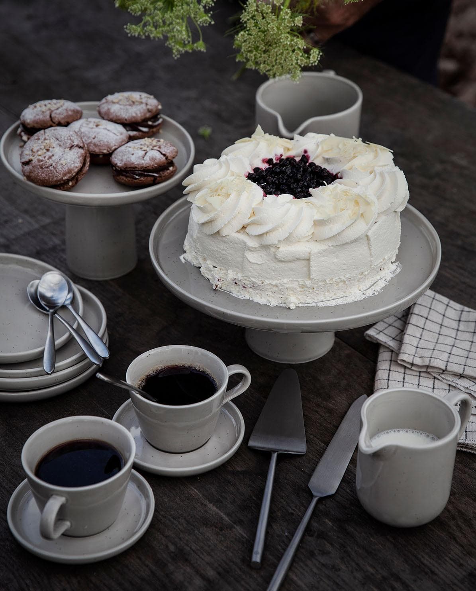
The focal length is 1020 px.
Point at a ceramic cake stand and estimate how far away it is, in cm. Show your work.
Location: (302, 320)
Endpoints: (163, 282), (423, 292)
Apparent size = √((423 − 163)² + (292 − 282)²) = 260 px
True size ≈ 26.7 cm
Distance from the camera = focal length × true size / apparent size = 1020 × 26.7 / 260 = 104.7 cm
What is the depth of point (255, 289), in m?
1.019
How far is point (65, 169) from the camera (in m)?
1.100
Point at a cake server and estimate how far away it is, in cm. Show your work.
Location: (278, 440)
Endpoints: (255, 568), (290, 369)
Apparent size = √((290 − 255)² + (568 − 369)²) = 202 px
True size ≈ 19.6 cm
Distance from the camera = focal length × true size / apparent size = 1020 × 19.6 / 202 = 99.0 cm
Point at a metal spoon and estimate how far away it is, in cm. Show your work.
Location: (51, 303)
Endpoints: (48, 373), (53, 271)
Apparent size = √((53 − 48)² + (373 − 271)²) = 102 px
True size ≈ 10.7 cm
Distance from the camera = focal length × true size / apparent size = 1020 × 10.7 / 102 = 107.0 cm
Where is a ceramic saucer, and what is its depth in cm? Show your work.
Location: (89, 544)
Endpoints: (12, 532), (150, 519)
Apparent size = √((150 − 12)² + (532 − 519)²) = 139 px
True size ≈ 12.2 cm
Distance from the camera = focal length × true size / apparent size = 1020 × 12.2 / 139 = 89.5 cm
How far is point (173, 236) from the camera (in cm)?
110.7
